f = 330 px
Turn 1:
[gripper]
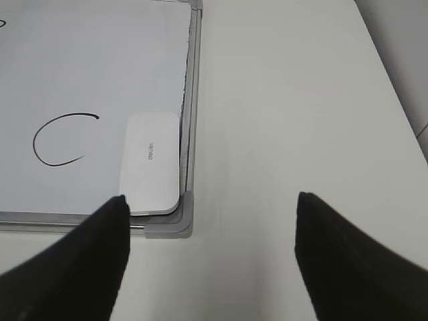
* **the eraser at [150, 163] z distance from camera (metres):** 0.352
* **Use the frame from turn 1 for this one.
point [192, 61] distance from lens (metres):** 0.504
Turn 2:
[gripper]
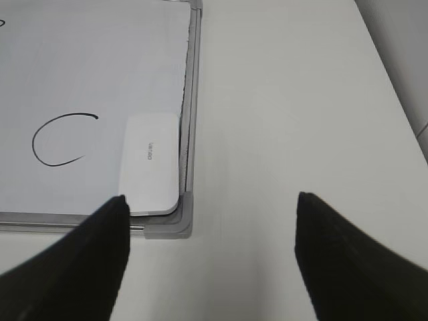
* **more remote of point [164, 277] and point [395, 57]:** point [395, 57]
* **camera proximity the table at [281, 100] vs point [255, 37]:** table at [281, 100]
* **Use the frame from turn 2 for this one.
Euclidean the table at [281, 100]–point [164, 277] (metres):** 0.284
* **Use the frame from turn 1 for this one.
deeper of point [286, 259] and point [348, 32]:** point [348, 32]
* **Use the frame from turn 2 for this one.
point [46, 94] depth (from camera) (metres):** 0.444
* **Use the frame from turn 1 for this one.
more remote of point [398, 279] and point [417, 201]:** point [417, 201]
